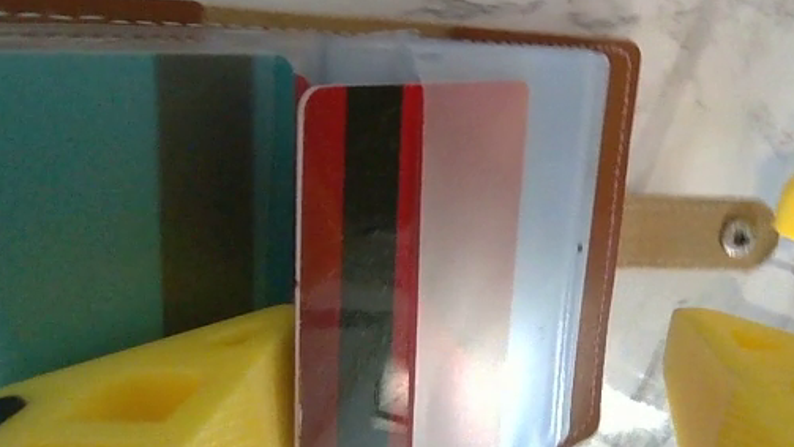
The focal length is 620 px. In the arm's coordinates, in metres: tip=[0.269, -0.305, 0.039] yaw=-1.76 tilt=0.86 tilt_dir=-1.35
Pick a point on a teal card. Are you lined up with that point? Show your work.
Teal card: at (78, 199)
Where the gripper would land if lowered straight down: (444, 316)
Offset right in the image: about -0.047 m
Offset up in the image: about 0.028 m
Image right, in the arm's axes = (cos(yaw), sin(yaw)) = (cos(-1.76), sin(-1.76)) = (-0.188, -0.982)
Image up, in the arm's axes = (-sin(yaw), cos(yaw)) = (0.982, -0.188)
Move = offset right * image right + offset up * image up = -0.047 * (-0.188, -0.982) + 0.028 * (0.982, -0.188) = (0.036, 0.041) m
Target = tip + move = (0.269, -0.305) + (0.036, 0.041) = (0.305, -0.264) m
Distance to move = sqrt(0.036^2 + 0.041^2) = 0.055 m
Lined up (within 0.02 m)? 0.055 >= 0.02, so no
